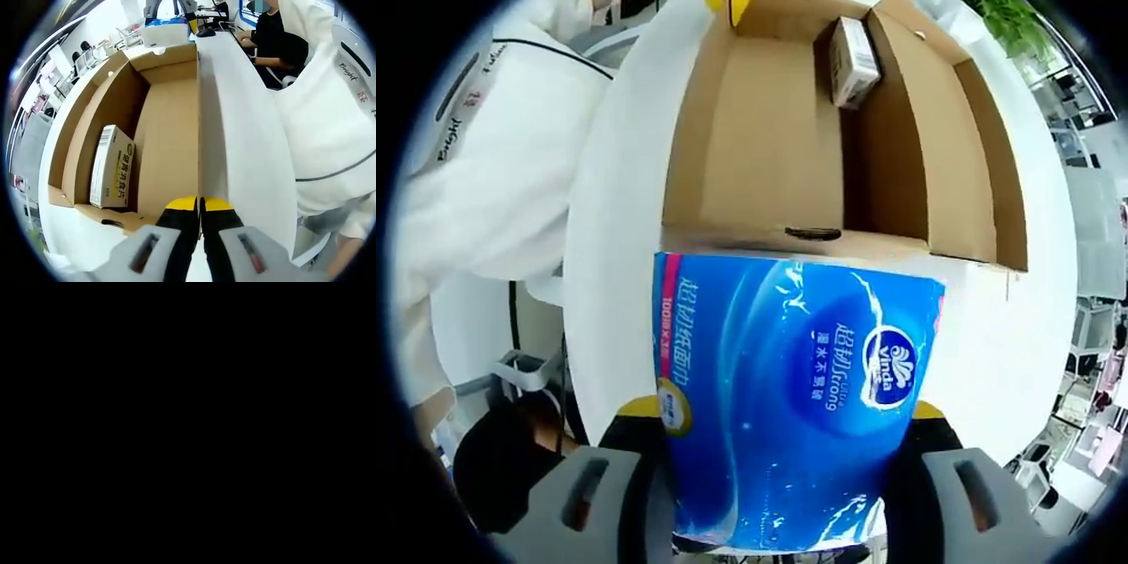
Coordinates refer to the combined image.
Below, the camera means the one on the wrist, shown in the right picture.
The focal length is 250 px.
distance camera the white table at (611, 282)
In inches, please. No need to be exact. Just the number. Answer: 8
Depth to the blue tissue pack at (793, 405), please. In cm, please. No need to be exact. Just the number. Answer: 6
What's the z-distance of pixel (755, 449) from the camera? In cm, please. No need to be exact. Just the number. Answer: 6
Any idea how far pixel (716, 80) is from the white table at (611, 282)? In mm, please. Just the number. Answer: 234
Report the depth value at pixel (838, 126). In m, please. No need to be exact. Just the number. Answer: 0.21
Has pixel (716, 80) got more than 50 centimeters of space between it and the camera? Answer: No
